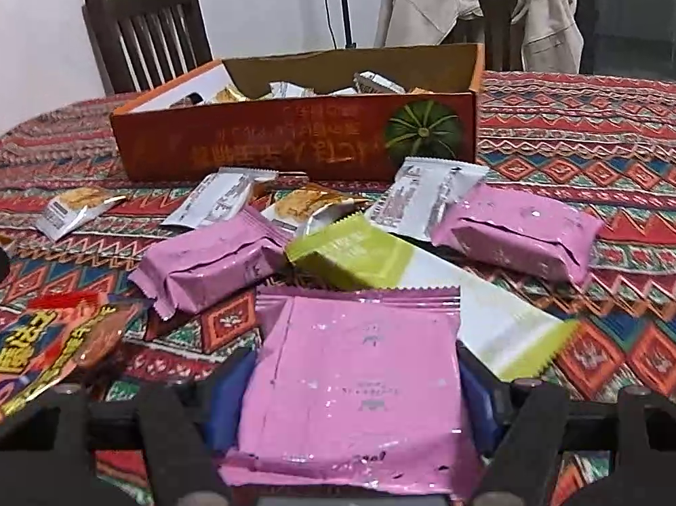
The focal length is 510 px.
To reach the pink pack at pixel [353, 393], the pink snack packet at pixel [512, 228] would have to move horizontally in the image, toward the left.
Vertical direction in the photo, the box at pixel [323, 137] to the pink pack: down.
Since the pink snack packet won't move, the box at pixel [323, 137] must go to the right in the image to meet it.
